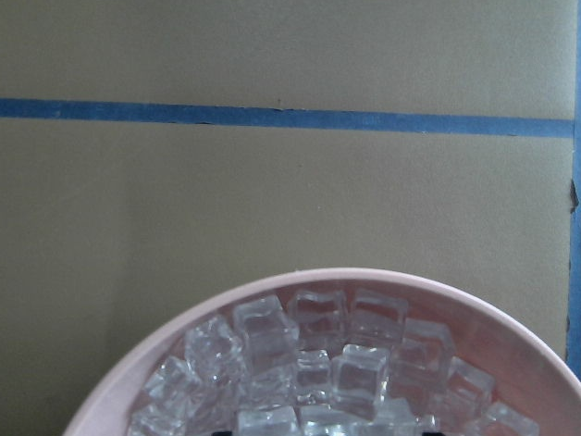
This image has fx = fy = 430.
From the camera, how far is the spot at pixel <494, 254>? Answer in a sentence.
The depth is 242 millimetres.
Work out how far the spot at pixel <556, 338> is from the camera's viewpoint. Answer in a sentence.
It's 244 millimetres away.
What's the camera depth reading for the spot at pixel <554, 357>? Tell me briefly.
142 millimetres, roughly.
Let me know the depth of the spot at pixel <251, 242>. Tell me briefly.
235 millimetres or so.
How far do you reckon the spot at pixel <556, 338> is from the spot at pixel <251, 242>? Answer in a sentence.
They're about 183 millimetres apart.
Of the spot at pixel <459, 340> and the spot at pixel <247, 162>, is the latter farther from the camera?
yep
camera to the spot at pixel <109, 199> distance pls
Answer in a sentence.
The depth is 231 millimetres.
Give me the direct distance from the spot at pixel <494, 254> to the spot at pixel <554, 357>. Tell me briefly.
roughly 107 millimetres
